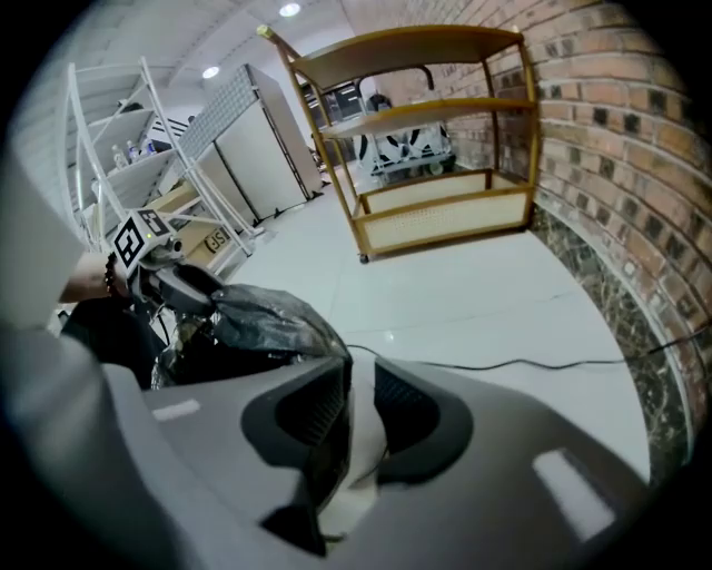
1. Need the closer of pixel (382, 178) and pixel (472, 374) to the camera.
pixel (472, 374)
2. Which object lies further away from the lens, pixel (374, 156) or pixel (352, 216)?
pixel (374, 156)
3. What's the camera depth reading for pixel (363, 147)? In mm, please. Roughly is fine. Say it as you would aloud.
one thousand seventy-six millimetres
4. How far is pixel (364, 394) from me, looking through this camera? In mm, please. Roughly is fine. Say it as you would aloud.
three hundred twenty-four millimetres
